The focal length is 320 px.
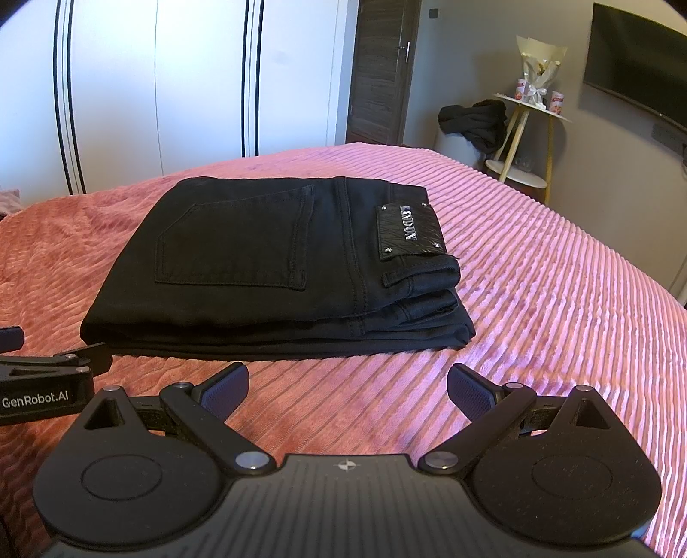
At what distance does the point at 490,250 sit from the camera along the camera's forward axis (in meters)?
0.38

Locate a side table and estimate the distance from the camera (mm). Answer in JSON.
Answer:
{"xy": [532, 129], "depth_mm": 1474}

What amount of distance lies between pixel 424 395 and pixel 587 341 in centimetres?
20.2

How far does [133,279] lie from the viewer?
0.807 ft

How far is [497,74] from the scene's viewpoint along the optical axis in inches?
59.86

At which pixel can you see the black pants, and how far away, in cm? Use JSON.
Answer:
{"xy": [274, 258], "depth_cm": 27.3}

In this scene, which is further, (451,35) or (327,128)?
(451,35)

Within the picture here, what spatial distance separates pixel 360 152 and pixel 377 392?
1.892 ft

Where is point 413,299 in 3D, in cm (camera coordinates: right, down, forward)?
(5.1, 0.3, 25.1)

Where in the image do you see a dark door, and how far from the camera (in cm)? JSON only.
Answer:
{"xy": [378, 72], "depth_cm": 224.1}

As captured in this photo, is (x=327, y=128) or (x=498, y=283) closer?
(x=498, y=283)

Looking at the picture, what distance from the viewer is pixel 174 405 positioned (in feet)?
0.24

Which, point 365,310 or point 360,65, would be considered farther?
point 360,65

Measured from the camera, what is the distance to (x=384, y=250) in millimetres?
279

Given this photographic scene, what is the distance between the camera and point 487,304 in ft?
0.99

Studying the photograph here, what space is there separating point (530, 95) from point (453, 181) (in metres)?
1.21

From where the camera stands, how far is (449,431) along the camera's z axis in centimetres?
20.0

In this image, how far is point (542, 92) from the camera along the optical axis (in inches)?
45.26

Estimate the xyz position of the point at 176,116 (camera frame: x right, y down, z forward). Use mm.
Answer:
(-673, -697, 972)

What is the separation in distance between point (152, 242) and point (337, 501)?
0.33m
